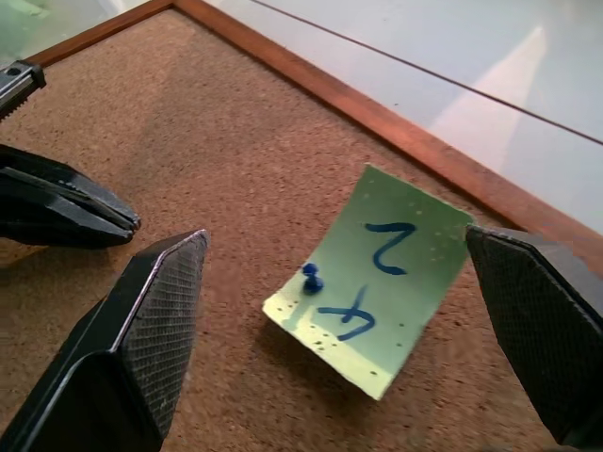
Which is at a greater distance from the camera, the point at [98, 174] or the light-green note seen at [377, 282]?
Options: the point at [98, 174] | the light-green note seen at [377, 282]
the point at [98, 174]
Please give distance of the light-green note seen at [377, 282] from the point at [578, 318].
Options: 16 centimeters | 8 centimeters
8 centimeters
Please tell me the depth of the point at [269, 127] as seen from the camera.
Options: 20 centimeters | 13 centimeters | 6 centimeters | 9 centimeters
20 centimeters
